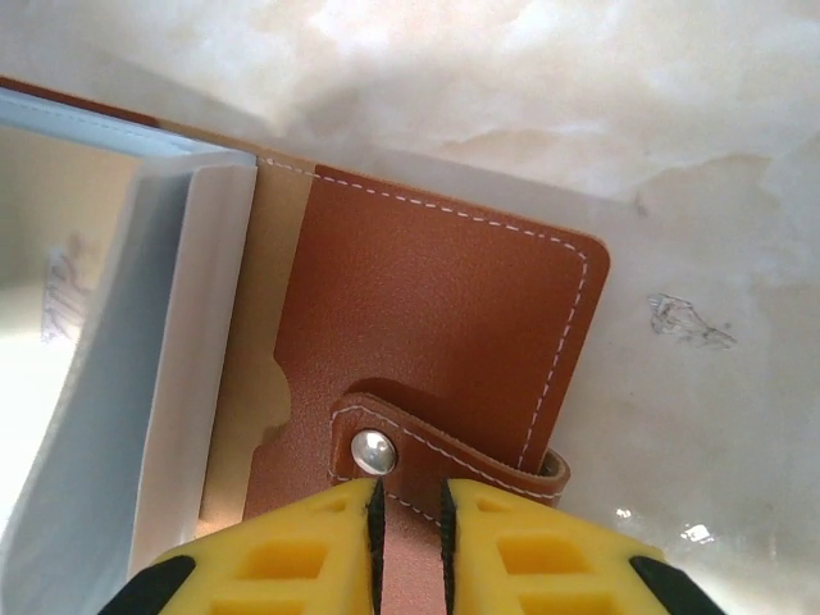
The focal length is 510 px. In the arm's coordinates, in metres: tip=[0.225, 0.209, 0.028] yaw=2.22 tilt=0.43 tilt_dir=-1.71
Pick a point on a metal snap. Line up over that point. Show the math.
Metal snap: pixel (373, 449)
Going straight down, the gripper lands at: (414, 501)
Offset right in the image ≈ -0.008 m
Offset up in the image ≈ 0.010 m
Image right, in the arm's axes = (cos(yaw), sin(yaw)) = (cos(2.22), sin(2.22)) = (-0.605, 0.797)
Image up, in the arm's axes = (-sin(yaw), cos(yaw)) = (-0.797, -0.605)
Move = offset right × image right + offset up × image up = -0.008 × (-0.605, 0.797) + 0.010 × (-0.797, -0.605) = (-0.003, -0.012) m
Goal = tip + move = (0.225, 0.209) + (-0.003, -0.012) = (0.222, 0.197) m
Distance to move = √((-0.003)² + (-0.012)²) = 0.012 m
Already lined up (within 0.02 m)? 0.012 < 0.02, so yes
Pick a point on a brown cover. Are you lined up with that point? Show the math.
Brown cover: pixel (436, 322)
Going straight down, the gripper lands at: (414, 501)
Offset right in the image ≈ 0.003 m
Offset up in the image ≈ 0.033 m
Image right, in the arm's axes = (cos(yaw), sin(yaw)) = (cos(2.22), sin(2.22)) = (-0.605, 0.797)
Image up, in the arm's axes = (-sin(yaw), cos(yaw)) = (-0.797, -0.605)
Move = offset right × image right + offset up × image up = 0.003 × (-0.605, 0.797) + 0.033 × (-0.797, -0.605) = (-0.028, -0.018) m
Goal = tip + move = (0.225, 0.209) + (-0.028, -0.018) = (0.197, 0.191) m
Distance to move = √((-0.028)² + (-0.018)²) = 0.033 m
Lined up (within 0.02 m)? 0.033 ≥ 0.02, so no
